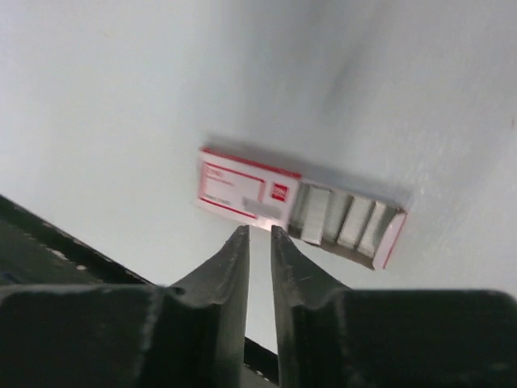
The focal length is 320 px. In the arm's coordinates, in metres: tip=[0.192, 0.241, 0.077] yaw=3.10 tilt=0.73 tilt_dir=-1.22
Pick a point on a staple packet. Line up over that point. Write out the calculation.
Staple packet: at (299, 206)
Spot straight below the gripper: (285, 206)
Offset right in the picture ≈ 0.008 m
Offset up in the picture ≈ 0.000 m
Picture right, in the arm's axes = (cos(yaw), sin(yaw)) = (cos(3.10), sin(3.10)) = (-0.999, 0.042)
Picture up, in the arm's axes = (-sin(yaw), cos(yaw)) = (-0.042, -0.999)
Move = offset right × picture right + offset up × picture up = 0.008 × (-0.999, 0.042) + 0.000 × (-0.042, -0.999) = (-0.008, 0.000) m
Goal = tip + move = (0.192, 0.241) + (-0.008, 0.000) = (0.184, 0.241) m
Length of the move = √((-0.008)² + 0.000²) = 0.008 m
Already lined up (within 0.02 m)? 0.008 < 0.02, so yes
